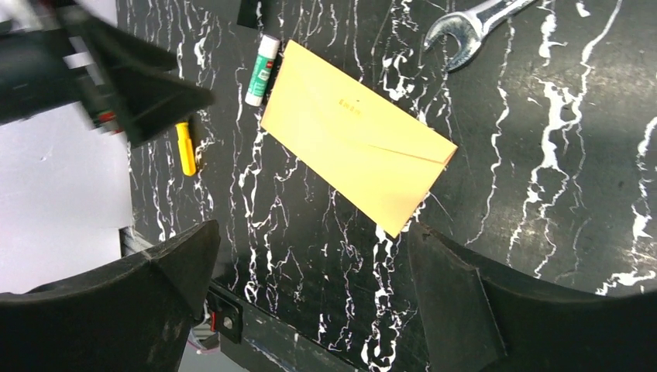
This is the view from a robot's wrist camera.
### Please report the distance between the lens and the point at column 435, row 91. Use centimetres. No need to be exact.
29

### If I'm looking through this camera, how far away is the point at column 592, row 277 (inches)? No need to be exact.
10

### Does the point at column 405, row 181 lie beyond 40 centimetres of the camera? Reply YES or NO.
NO.

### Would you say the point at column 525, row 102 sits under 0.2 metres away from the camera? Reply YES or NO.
NO.

